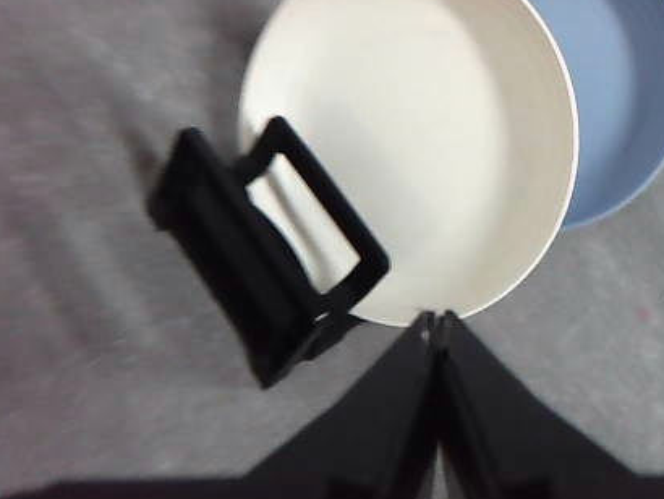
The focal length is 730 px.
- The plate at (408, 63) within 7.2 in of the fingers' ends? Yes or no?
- No.
